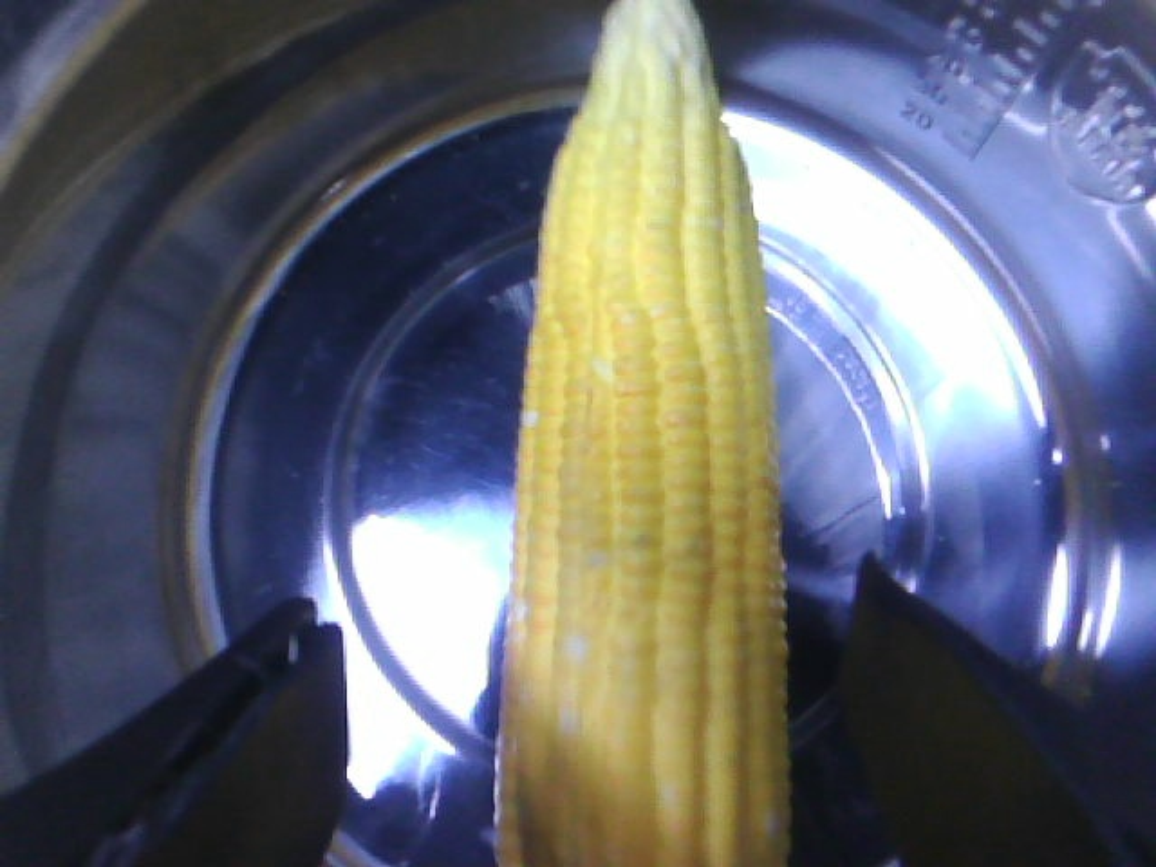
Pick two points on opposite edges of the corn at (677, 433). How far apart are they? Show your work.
Physical span ≈ 3.5 cm
Endpoints: (521, 433), (773, 433)
Span in the image = 773 − 521 = 252 px
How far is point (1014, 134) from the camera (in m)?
0.168
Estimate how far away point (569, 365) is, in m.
0.121
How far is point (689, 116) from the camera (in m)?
0.129
